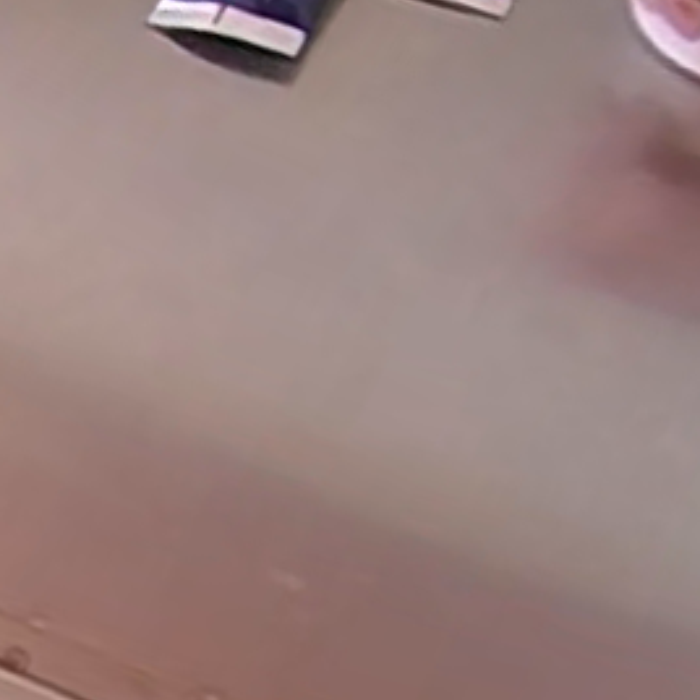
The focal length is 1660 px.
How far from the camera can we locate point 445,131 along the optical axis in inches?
21.35

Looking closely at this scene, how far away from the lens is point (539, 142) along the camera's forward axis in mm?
539

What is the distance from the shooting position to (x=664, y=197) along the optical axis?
0.55 metres

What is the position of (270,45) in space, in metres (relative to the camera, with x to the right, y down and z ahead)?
(-0.025, -0.096, 0.518)

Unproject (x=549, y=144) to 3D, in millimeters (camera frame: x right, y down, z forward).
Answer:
(65, -67, 538)

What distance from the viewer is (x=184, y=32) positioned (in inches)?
20.67

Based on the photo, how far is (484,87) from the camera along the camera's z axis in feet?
1.77

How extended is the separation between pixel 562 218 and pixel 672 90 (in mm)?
64

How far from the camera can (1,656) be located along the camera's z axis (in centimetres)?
38.6

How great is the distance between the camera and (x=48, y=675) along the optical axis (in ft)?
1.26

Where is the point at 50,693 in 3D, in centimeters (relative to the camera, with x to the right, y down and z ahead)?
(-6.8, 7.8, 38.1)

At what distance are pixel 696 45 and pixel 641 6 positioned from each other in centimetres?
2.1

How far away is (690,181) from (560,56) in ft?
0.20

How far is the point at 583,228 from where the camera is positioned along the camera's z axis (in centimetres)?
56.7

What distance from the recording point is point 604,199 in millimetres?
555
